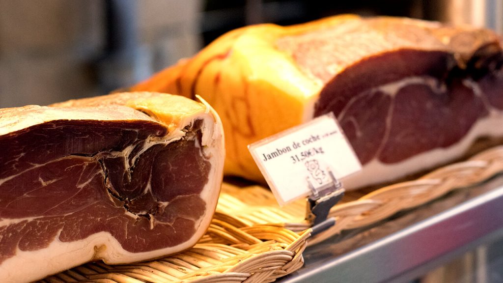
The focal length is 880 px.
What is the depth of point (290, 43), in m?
0.919
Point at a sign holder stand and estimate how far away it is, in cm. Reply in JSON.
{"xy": [322, 203], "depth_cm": 75.0}
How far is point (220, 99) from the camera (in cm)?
91.3
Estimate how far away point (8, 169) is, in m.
0.648
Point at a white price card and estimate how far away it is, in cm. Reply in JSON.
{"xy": [304, 158], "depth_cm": 75.0}
